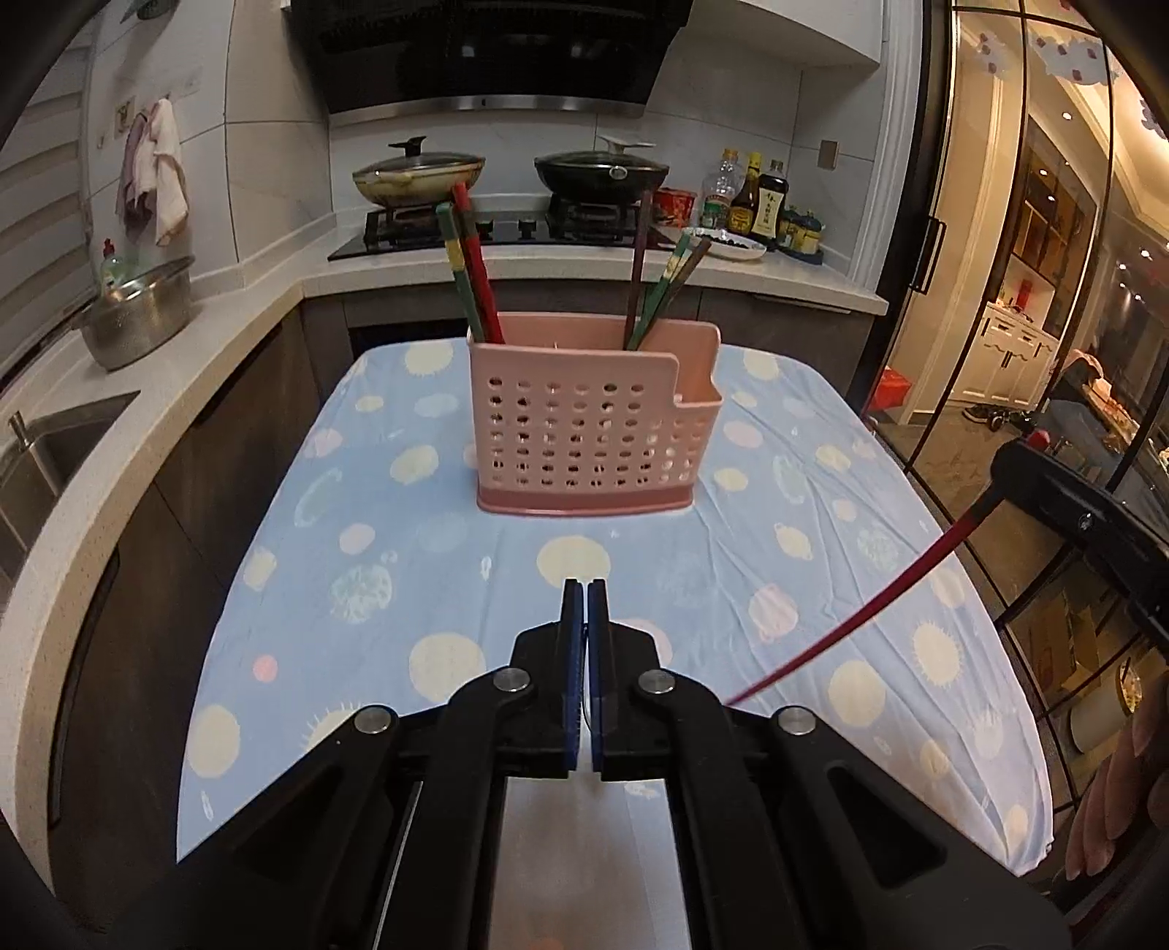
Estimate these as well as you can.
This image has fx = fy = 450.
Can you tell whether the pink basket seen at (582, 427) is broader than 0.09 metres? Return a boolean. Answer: True
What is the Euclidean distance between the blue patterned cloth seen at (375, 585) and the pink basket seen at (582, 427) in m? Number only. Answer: 0.187
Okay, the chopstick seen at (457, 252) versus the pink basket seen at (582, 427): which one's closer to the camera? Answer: chopstick
